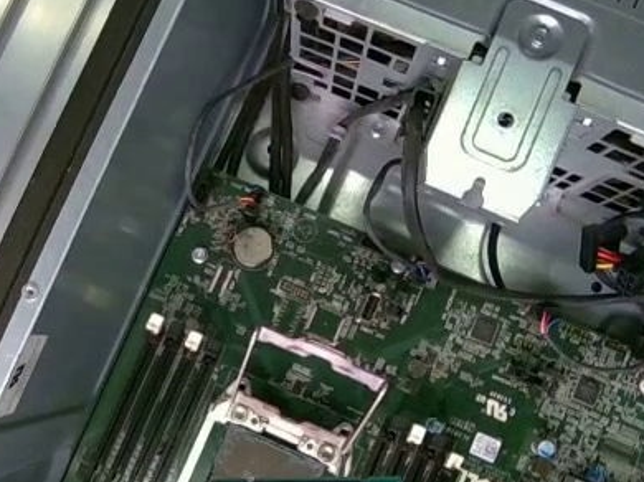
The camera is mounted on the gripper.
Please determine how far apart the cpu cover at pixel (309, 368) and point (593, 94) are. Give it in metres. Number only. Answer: 0.174
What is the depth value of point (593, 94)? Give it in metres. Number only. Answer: 0.269
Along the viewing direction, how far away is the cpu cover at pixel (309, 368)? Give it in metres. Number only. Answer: 0.324
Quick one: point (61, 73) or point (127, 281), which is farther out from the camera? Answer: point (61, 73)
